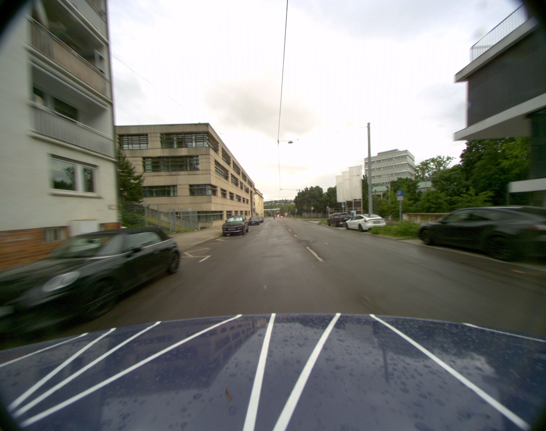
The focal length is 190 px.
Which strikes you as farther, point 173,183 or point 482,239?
point 173,183

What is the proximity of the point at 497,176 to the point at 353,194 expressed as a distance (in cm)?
3524

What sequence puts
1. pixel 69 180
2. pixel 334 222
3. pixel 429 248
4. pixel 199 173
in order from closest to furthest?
pixel 429 248 < pixel 69 180 < pixel 334 222 < pixel 199 173

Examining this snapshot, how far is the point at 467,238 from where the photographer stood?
655 centimetres

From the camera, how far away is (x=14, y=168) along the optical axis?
5.75 meters

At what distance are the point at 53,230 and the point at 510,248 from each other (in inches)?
566

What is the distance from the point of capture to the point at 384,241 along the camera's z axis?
423 inches

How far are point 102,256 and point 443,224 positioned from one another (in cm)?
1133

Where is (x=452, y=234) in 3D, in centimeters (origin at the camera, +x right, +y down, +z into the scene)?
(665, 65, 716)

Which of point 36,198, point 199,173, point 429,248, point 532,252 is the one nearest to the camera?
point 532,252

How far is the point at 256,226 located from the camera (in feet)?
102

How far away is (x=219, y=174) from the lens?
119ft

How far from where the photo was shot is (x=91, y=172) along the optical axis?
9.04 meters

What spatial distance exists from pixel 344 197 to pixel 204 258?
93.4 feet

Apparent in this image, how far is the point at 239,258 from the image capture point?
314 inches

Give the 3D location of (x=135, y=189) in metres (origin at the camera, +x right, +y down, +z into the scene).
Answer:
(-12.02, -2.48, 16.60)

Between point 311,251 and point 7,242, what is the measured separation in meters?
9.88

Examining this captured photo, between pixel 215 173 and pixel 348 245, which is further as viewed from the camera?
pixel 215 173

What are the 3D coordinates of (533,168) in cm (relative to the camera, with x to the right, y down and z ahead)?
(1181, -222, 873)

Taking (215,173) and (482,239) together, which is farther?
(215,173)

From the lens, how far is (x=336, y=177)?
32.0 metres

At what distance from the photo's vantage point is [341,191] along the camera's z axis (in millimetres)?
32086

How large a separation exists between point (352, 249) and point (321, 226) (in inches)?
648
